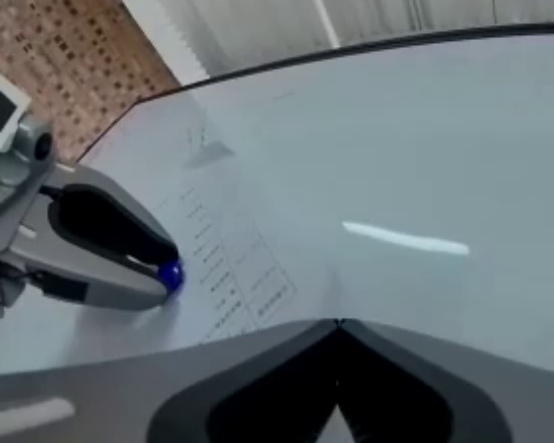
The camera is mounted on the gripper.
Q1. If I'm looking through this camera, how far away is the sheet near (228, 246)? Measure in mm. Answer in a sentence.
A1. That's 213 mm.

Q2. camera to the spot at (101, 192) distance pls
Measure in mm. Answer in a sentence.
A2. It's about 218 mm away.

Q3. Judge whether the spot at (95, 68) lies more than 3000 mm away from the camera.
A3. No.

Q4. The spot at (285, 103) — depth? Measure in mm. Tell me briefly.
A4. 307 mm or so.

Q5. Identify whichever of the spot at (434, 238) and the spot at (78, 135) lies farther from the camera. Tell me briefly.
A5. the spot at (78, 135)

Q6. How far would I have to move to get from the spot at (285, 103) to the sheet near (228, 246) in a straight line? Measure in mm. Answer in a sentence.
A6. I'd say 176 mm.

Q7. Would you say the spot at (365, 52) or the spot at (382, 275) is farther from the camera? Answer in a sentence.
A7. The farther one is the spot at (365, 52).

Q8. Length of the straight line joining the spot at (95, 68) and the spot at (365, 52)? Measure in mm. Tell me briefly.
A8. Estimated: 2120 mm.

